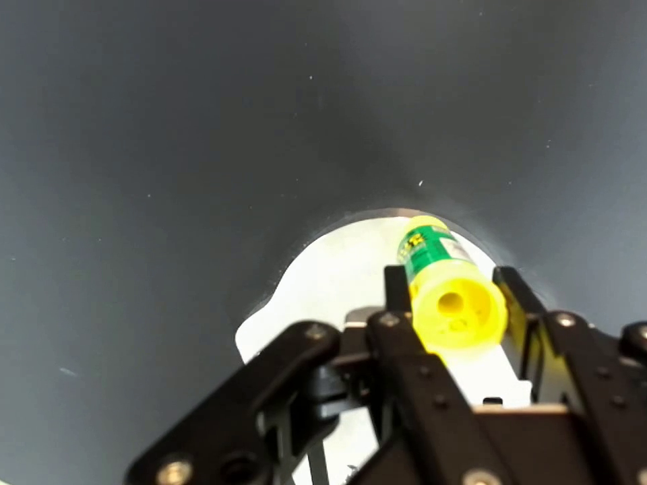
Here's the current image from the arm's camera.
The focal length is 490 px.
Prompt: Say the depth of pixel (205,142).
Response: Roughly 28.7 cm.

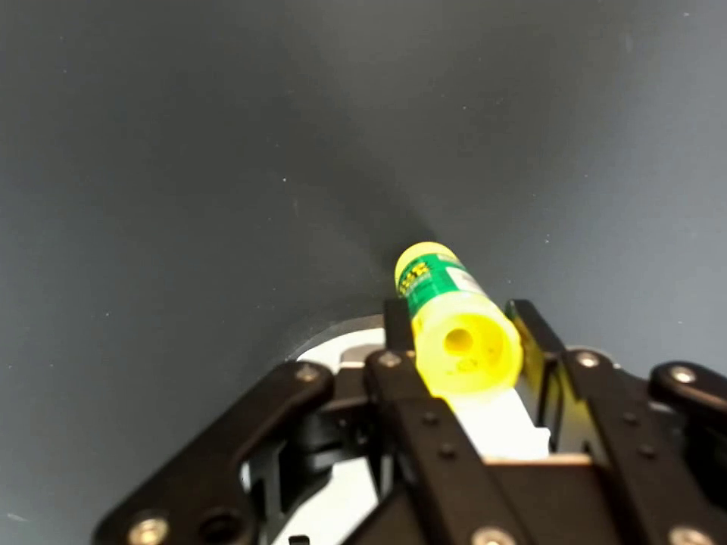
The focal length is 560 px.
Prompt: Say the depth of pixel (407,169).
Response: Roughly 26.2 cm.

